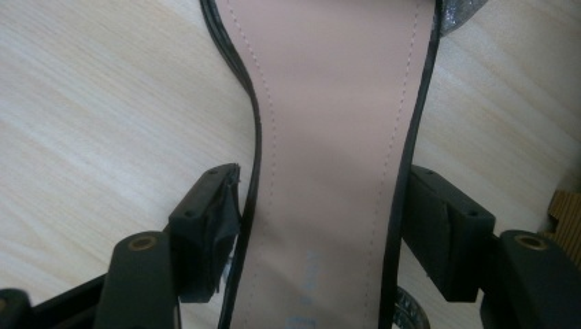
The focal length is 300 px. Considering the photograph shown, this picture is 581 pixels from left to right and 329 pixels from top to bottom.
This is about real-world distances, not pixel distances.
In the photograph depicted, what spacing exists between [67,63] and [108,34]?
2.3 centimetres

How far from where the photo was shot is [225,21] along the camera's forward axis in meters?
0.09

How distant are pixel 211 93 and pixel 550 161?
0.453 feet

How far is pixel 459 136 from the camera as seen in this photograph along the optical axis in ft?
0.39

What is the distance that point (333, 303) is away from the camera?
0.11 metres

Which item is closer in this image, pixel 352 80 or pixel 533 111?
pixel 352 80

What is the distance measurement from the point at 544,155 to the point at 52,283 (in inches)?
9.11

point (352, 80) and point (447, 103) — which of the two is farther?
point (447, 103)

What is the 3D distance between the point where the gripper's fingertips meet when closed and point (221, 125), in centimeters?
4.6

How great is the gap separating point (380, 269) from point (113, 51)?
13.2cm

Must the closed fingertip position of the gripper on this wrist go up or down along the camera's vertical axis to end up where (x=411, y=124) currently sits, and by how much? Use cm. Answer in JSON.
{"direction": "up", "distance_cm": 1.9}

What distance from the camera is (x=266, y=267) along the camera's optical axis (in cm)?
10.1

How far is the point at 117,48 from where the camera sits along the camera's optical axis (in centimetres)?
12.3

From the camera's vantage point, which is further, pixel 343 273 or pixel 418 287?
pixel 418 287

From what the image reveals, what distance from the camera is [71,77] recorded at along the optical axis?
0.416 feet

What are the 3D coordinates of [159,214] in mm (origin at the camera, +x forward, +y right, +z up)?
(137, -60, -23)

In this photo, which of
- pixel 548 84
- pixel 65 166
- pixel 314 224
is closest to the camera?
pixel 314 224

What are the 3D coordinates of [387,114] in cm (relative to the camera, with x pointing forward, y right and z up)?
(8.9, 2.9, 1.5)

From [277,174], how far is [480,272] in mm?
58

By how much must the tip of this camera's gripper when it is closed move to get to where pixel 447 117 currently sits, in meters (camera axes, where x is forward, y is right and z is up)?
(0.005, 0.053, 0.025)

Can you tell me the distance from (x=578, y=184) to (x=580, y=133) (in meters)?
0.02

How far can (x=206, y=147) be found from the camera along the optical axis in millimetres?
128

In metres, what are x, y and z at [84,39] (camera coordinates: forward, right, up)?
(0.123, -0.086, 0.052)

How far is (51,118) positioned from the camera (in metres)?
0.13

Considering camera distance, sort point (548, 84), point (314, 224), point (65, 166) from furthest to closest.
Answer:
point (65, 166) > point (548, 84) > point (314, 224)

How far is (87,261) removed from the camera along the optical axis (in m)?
0.14

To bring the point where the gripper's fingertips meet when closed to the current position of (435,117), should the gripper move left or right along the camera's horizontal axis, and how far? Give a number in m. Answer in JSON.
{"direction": "right", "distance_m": 0.049}
